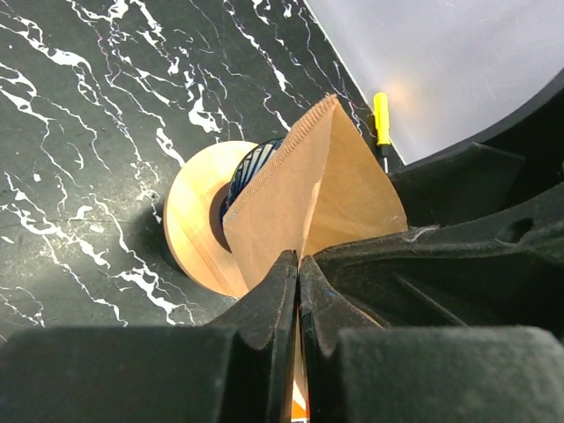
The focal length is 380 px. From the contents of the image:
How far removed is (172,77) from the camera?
430mm

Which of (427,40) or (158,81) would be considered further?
(427,40)

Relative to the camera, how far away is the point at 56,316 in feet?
1.145

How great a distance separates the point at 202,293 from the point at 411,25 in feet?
1.390

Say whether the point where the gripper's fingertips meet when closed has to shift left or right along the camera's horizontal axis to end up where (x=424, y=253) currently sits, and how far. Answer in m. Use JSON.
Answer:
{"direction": "right", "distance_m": 0.038}

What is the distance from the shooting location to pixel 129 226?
1.275 feet

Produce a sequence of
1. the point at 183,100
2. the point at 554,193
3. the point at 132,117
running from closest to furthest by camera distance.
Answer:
the point at 554,193
the point at 132,117
the point at 183,100

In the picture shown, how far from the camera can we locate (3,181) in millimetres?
344

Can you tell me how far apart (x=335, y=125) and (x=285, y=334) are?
81 millimetres

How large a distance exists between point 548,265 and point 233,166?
22.9 cm

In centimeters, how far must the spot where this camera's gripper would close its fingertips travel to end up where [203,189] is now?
14.9

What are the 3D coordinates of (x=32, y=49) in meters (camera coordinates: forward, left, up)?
(0.369, 0.234, 0.152)

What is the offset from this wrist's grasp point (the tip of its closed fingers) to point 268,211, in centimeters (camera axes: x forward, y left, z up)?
(2.2, 1.2, 1.9)

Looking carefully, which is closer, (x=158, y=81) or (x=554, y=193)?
(x=554, y=193)

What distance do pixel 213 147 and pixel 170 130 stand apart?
15.6 cm

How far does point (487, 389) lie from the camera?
0.096 ft

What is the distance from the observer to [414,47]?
502mm

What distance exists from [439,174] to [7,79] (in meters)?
0.385

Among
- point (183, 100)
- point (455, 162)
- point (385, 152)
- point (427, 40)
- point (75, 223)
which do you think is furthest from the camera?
point (385, 152)

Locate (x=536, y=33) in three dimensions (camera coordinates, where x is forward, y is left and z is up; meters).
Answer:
(0.399, -0.278, 0.194)

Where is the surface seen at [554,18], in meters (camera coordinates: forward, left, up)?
(0.380, -0.285, 0.201)

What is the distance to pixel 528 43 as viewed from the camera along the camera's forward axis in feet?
1.341

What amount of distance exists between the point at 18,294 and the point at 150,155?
17.3 centimetres

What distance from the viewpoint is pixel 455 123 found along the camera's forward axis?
52.1 cm

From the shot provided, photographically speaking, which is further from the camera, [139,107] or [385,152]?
[385,152]

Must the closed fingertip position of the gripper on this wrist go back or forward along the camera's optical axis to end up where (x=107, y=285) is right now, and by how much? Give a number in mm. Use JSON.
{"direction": "forward", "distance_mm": 223}

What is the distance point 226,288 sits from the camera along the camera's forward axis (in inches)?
10.94
